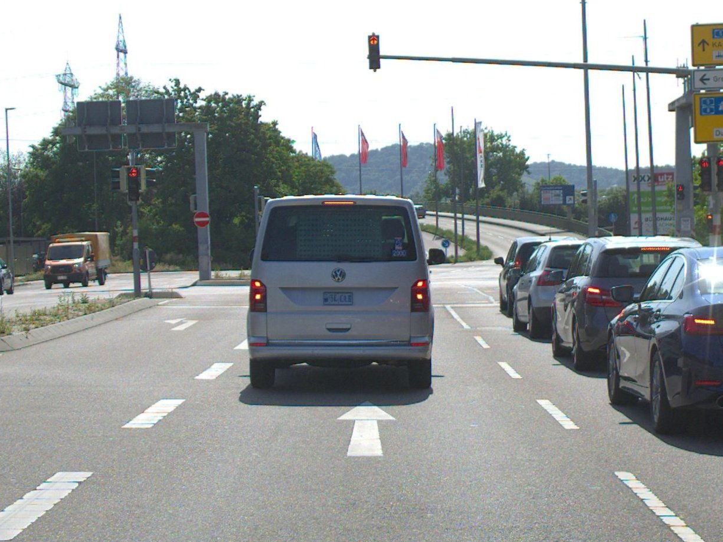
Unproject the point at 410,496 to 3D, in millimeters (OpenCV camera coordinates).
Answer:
(288, 1311, 11782)

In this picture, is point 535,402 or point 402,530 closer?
point 402,530

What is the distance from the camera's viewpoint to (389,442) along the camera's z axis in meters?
14.9

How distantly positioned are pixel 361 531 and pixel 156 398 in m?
8.72

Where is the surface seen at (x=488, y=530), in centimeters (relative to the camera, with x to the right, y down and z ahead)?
(66, 135, 1052)

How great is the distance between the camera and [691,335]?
1499 centimetres

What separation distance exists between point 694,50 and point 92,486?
37534mm

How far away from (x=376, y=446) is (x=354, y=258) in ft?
16.5

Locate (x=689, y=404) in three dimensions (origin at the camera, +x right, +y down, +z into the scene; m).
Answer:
(2.43, 0.98, 14.96)

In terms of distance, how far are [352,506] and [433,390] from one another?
346 inches

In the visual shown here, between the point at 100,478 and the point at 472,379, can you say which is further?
the point at 472,379

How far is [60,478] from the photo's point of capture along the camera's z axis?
501 inches

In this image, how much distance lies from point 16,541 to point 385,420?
7082mm

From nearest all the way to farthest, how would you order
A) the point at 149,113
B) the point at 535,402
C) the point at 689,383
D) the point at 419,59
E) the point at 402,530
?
the point at 402,530 < the point at 689,383 < the point at 535,402 < the point at 419,59 < the point at 149,113

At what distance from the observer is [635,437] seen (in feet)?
50.3

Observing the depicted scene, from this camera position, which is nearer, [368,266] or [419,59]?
[368,266]

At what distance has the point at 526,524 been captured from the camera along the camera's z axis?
35.2ft

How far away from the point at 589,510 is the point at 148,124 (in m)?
63.7

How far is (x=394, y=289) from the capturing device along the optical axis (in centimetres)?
1956

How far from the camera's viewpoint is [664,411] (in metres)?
15.8

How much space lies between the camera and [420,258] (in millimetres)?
19607

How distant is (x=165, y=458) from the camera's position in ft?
45.3

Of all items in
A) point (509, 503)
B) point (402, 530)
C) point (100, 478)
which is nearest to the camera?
point (402, 530)
